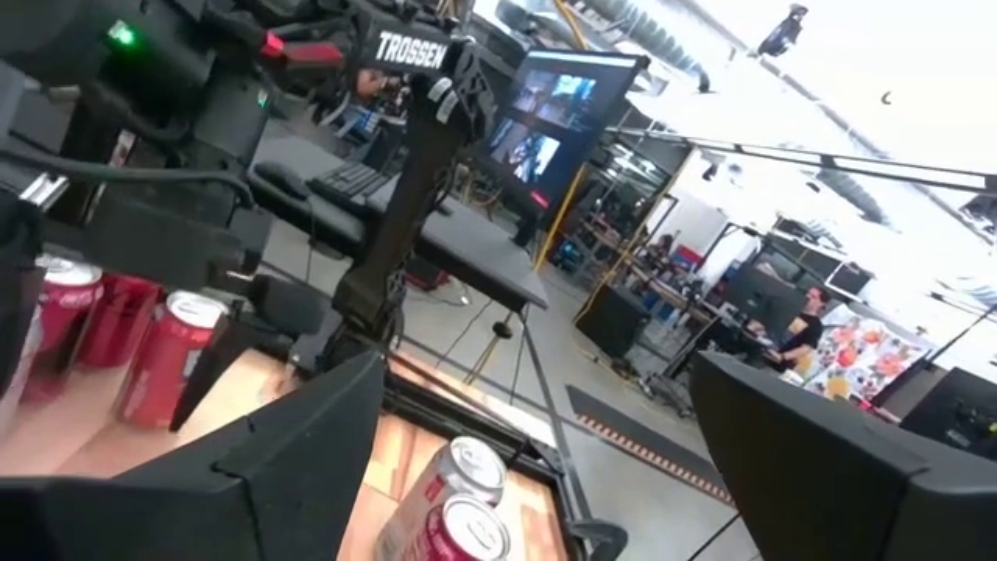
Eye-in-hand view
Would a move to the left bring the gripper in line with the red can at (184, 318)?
yes
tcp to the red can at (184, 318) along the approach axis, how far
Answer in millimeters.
297 mm
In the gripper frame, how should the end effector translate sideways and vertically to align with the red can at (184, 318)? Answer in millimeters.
left by 279 mm, down by 124 mm
